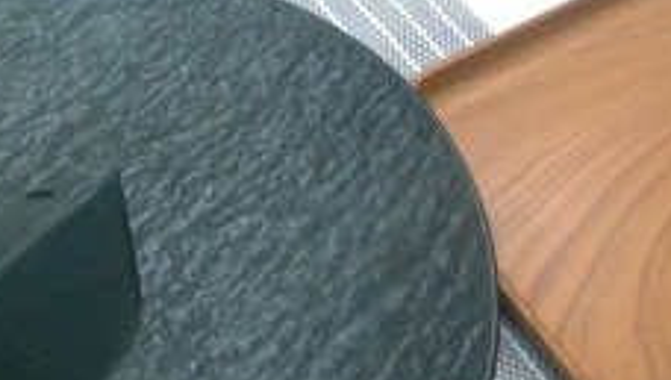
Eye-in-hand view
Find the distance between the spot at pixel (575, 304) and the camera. about 0.186 m
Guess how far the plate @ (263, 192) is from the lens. about 0.190 m
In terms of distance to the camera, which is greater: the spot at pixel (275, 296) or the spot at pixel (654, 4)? the spot at pixel (654, 4)
